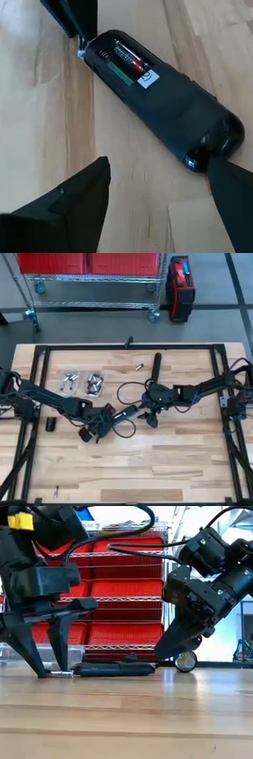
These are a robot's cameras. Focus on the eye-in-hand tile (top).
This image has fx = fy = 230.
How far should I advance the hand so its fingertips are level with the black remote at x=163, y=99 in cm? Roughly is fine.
About 4 centimetres

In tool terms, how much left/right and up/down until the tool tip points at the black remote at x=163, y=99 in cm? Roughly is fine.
0 centimetres to the right / 2 centimetres up

